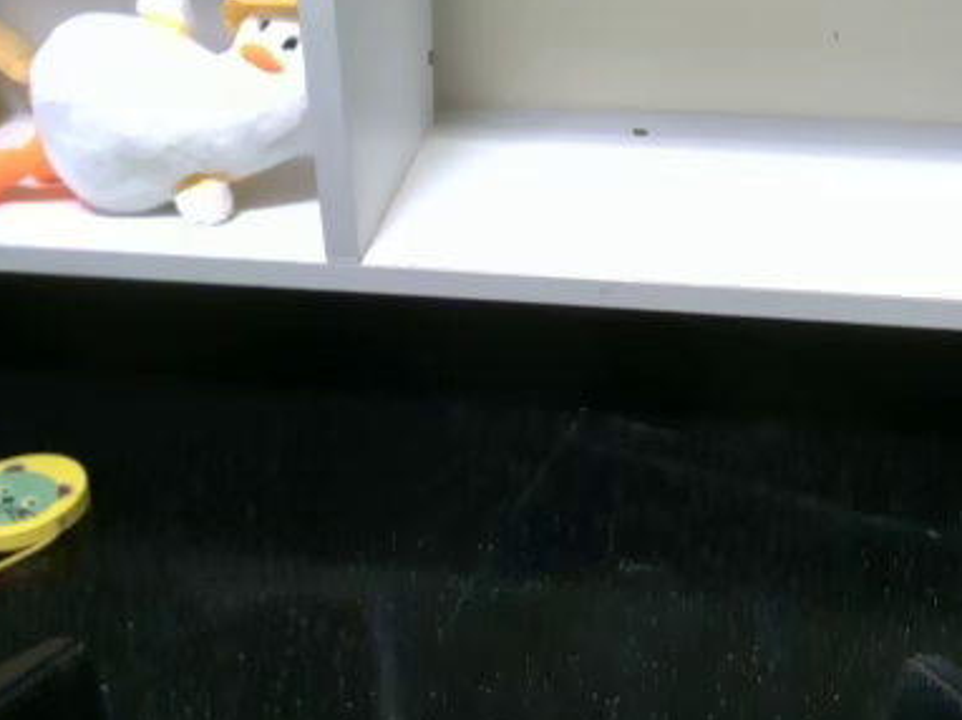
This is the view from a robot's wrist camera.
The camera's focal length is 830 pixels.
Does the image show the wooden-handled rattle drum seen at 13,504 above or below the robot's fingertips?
above

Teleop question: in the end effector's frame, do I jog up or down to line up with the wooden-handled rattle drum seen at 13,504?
down

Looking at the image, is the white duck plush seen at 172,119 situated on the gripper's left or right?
left

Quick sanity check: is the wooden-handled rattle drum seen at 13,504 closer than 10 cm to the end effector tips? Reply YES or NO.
NO

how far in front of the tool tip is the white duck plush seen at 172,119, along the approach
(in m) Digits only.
0.247

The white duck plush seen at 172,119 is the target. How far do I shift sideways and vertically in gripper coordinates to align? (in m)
left 0.126 and up 0.023

